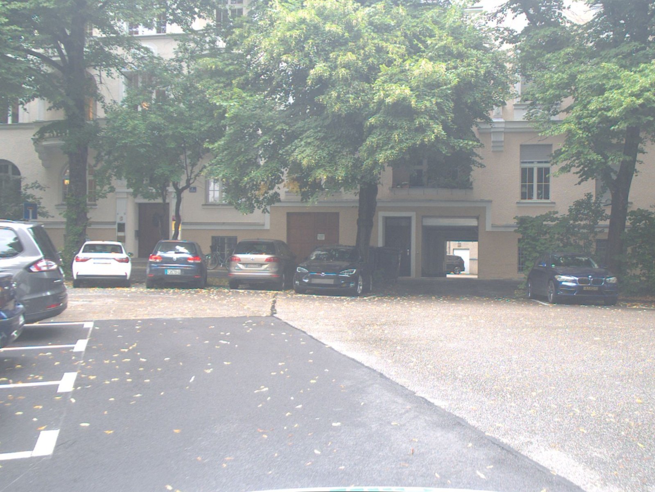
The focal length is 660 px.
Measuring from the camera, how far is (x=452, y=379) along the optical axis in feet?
23.7

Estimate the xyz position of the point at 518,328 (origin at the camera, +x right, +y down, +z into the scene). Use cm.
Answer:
(331, 136, 1134)

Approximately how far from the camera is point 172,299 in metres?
16.7

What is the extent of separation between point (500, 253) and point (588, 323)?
642 inches

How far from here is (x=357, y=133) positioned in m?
20.4

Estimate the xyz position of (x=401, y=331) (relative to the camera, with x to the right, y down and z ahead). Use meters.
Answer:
(1.23, 1.35, 10.90)

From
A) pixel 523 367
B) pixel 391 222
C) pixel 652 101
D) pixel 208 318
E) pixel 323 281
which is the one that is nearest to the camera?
pixel 523 367

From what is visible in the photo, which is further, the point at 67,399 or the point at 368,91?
the point at 368,91

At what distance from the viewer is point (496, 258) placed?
93.2 ft

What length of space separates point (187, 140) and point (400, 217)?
11427 mm

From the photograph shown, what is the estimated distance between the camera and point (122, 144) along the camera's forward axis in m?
20.8

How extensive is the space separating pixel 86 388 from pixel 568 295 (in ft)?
45.8

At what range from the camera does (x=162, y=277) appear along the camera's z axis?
66.2 ft

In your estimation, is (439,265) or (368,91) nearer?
(368,91)

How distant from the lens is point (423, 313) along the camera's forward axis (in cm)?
1398

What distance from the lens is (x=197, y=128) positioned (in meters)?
21.5

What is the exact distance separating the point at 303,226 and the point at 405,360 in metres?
22.2

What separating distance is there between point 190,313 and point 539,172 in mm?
22266

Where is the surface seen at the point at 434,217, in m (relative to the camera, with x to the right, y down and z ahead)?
(4.77, -1.22, 29.19)

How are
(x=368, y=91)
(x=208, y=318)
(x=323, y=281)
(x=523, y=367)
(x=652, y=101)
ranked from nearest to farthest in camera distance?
(x=523, y=367), (x=208, y=318), (x=652, y=101), (x=368, y=91), (x=323, y=281)

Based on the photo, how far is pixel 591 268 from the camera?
17.9m

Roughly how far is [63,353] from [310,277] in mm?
10548
